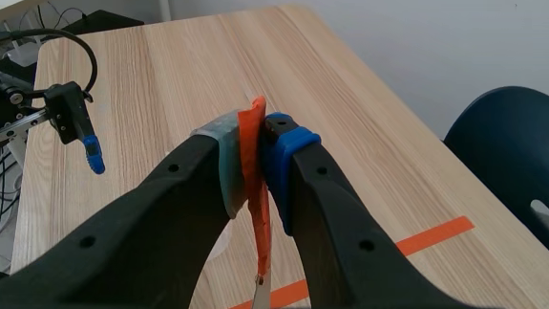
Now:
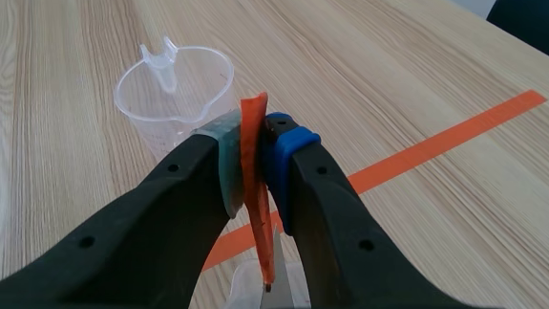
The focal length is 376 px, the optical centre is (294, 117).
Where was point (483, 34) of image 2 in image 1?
[437, 156]
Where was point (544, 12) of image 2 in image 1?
[492, 139]
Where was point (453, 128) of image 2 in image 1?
[397, 243]
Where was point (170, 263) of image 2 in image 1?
on the gripper
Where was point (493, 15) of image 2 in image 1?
[453, 131]
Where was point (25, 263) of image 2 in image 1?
out of view
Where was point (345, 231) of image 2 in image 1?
on the gripper
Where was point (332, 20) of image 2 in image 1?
[319, 125]
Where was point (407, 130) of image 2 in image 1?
hidden
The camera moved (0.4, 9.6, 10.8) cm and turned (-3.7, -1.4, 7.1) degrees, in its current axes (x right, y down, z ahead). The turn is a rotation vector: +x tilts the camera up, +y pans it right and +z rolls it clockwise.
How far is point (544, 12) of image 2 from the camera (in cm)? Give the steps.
Match in image 1: (492, 139)
Lens distortion: small
Corrected for the turn = (492, 139) rotated by (3.7, 1.4, -7.1) degrees = (504, 89)
Disparity in y = 89 - 12 = 77 px
Pixels from centre = 89 - 117 = -28 px
Depth = (focal length × move down - pixels from centre × move ahead) / disparity = (376 × 9.6 - (-28) × 10.8) / 77 = (3609.6 - (-302.4)) / 77 = 3912 / 77 = 50.8 cm
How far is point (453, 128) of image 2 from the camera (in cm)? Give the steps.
Match in image 1: (397, 243)
Lens distortion: small
Corrected for the turn = (397, 243) rotated by (3.7, 1.4, -7.1) degrees = (418, 203)
Disparity in y = 203 - 128 = 75 px
Pixels from centre = 203 - 117 = 86 px
Depth = (focal length × move down - pixels from centre × move ahead) / disparity = (376 × 9.6 - 86 × 10.8) / 75 = (3609.6 - 928.8) / 75 = 2680.8 / 75 = 35.7 cm
